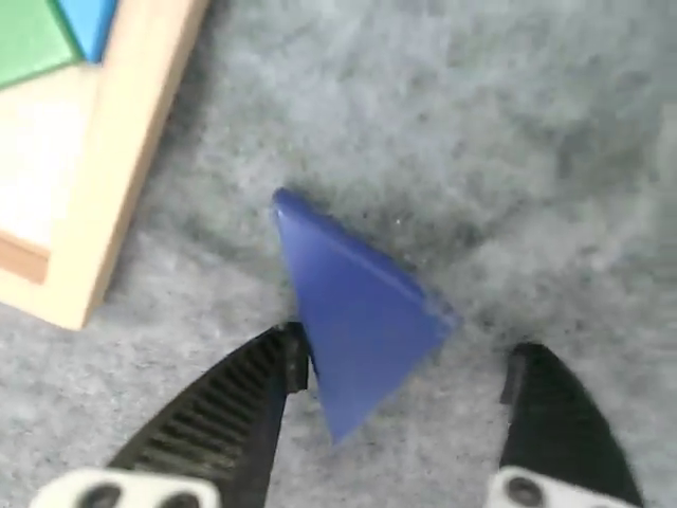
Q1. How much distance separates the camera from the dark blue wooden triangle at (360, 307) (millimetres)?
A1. roughly 117 millimetres

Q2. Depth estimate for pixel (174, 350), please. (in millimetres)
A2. roughly 144 millimetres

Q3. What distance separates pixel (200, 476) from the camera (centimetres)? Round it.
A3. roughly 8 centimetres

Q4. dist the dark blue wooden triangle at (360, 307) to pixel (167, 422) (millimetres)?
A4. roughly 50 millimetres

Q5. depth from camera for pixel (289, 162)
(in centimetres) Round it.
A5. roughly 11 centimetres

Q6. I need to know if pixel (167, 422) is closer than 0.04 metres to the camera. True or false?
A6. false

